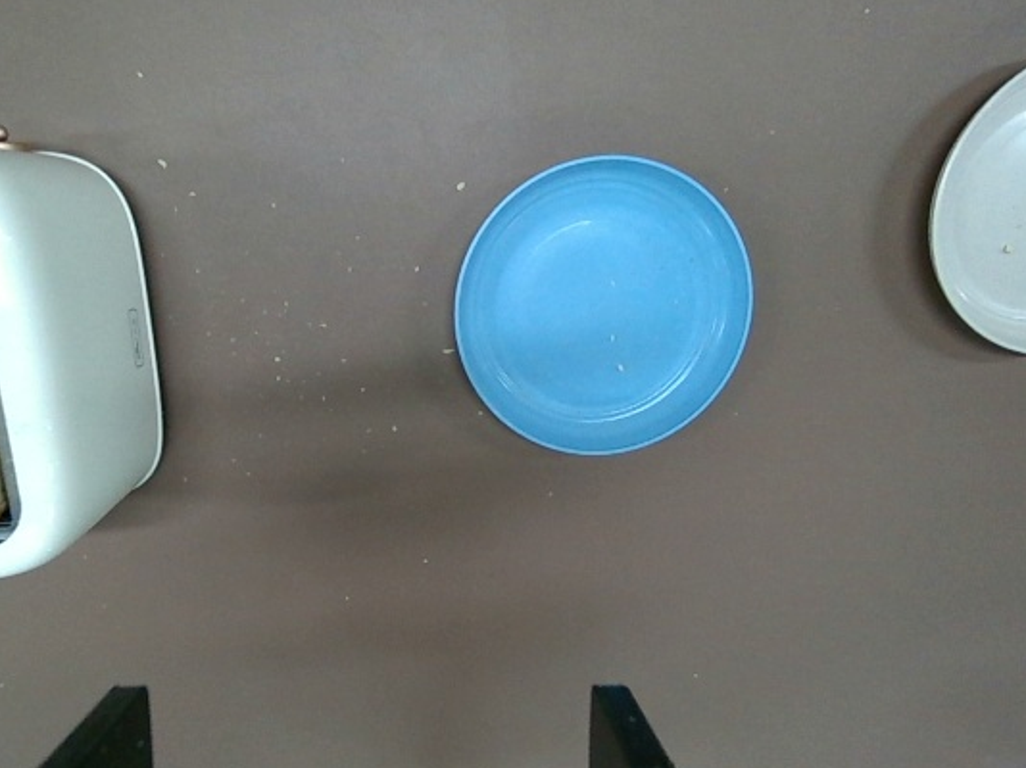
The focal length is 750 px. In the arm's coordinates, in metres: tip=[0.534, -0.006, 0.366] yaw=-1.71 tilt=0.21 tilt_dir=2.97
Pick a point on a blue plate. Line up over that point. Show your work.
Blue plate: at (604, 306)
Going straight down, the gripper lands at: (408, 350)
Error right in the image ≈ 0.135 m
Error up in the image ≈ 0.029 m
Image right, in the arm's axes = (cos(yaw), sin(yaw)) = (cos(-1.71), sin(-1.71)) = (-0.139, -0.990)
Image up, in the arm's axes = (-sin(yaw), cos(yaw)) = (0.990, -0.139)
Move = error right × image right + error up × image up = 0.135 × (-0.139, -0.990) + 0.029 × (0.990, -0.139) = (0.010, -0.138) m
Target = tip + move = (0.534, -0.006) + (0.010, -0.138) = (0.544, -0.144) m
Distance to move = √(0.010² + (-0.138)²) = 0.138 m
Lined up already (within 0.02 m)? 0.138 ≥ 0.02, so no
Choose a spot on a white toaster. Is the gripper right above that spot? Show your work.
White toaster: at (70, 315)
Going straight down, the gripper lands at: (408, 350)
Error right in the image ≈ -0.173 m
Error up in the image ≈ 0.048 m
Image right, in the arm's axes = (cos(yaw), sin(yaw)) = (cos(-1.71), sin(-1.71)) = (-0.139, -0.990)
Image up, in the arm's axes = (-sin(yaw), cos(yaw)) = (0.990, -0.139)
Move = error right × image right + error up × image up = -0.173 × (-0.139, -0.990) + 0.048 × (0.990, -0.139) = (0.072, 0.165) m
Target = tip + move = (0.534, -0.006) + (0.072, 0.165) = (0.606, 0.159) m
Distance to move = √(0.072² + 0.165²) = 0.180 m
Lined up (within 0.02 m)? 0.180 ≥ 0.02, so no
